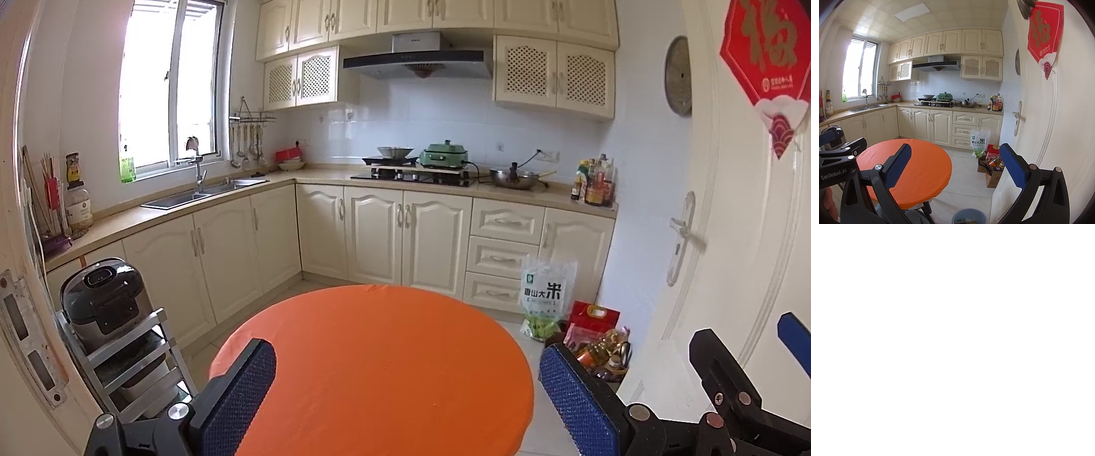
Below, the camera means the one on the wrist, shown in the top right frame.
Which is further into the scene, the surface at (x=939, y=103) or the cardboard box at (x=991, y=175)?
The surface at (x=939, y=103).
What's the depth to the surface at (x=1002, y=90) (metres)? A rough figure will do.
~1.69 m.
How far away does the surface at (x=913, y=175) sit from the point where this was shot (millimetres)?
~389 mm.
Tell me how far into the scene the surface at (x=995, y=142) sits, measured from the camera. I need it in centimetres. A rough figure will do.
~169 cm.
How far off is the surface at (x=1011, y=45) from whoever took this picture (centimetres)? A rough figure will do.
~99 cm.
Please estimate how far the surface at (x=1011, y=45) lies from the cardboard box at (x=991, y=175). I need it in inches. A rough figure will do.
~62 in.
